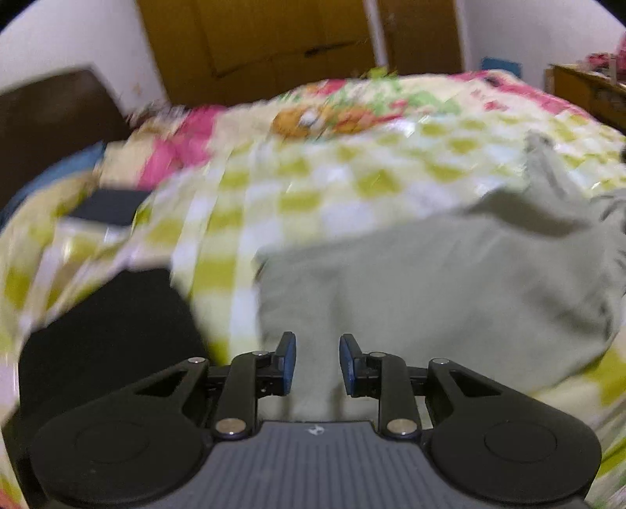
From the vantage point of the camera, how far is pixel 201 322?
0.264 metres

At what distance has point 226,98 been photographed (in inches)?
73.07

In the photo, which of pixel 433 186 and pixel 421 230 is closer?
pixel 421 230

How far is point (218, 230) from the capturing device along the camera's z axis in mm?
370

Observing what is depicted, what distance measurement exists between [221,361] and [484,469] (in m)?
0.225

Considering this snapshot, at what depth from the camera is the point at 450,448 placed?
1.92 inches

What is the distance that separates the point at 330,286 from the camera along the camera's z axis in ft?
0.878

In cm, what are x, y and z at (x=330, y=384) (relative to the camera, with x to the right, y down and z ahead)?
(1.1, 8.2, 19.9)

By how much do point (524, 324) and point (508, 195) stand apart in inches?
6.00

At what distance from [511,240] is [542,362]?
13.5 cm

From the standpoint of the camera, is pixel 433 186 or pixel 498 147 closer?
pixel 433 186

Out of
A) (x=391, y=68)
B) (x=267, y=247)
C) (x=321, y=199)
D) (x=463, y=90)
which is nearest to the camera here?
(x=267, y=247)

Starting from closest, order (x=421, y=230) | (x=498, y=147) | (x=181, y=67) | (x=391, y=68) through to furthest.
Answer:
(x=421, y=230) < (x=498, y=147) < (x=181, y=67) < (x=391, y=68)

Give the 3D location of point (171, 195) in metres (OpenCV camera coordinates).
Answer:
(-0.262, -0.138, 0.476)

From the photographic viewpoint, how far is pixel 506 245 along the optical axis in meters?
0.248

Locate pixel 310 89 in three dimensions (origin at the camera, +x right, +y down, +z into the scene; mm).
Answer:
(-19, -685, 949)

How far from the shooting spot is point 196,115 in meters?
1.003

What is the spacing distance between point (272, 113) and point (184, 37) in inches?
64.33

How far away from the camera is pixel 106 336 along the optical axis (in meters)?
0.202

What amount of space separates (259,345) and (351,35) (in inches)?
89.98

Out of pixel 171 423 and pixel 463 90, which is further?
pixel 463 90

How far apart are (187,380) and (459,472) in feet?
0.252

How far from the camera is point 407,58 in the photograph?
2127 mm
